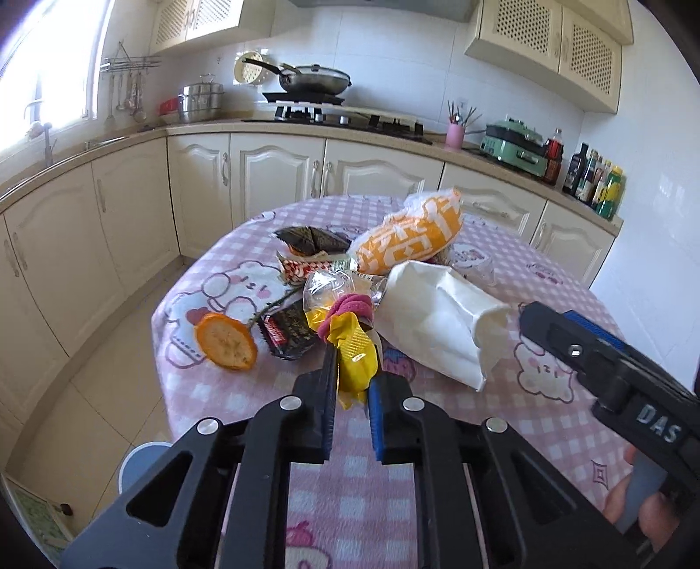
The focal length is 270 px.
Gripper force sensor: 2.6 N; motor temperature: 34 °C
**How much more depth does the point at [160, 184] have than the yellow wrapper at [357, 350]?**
Roughly 0.891 m.

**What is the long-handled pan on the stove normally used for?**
It is normally used for cooking food over heat.

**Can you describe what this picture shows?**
A black gripper holds a crumpled yellow wrapper over a checked tablecloth strewn with other packaging and a dried-looking orange slice, in a kitchen with cream cabinets.

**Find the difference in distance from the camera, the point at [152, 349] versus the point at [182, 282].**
About 0.668 m further away.

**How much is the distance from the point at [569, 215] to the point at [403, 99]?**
Close to 0.963 m.

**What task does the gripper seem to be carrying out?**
Clearing wrappers off a table

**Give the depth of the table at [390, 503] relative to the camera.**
Roughly 0.104 m.

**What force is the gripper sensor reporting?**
The gripper force sensor is reporting 2.6 N.

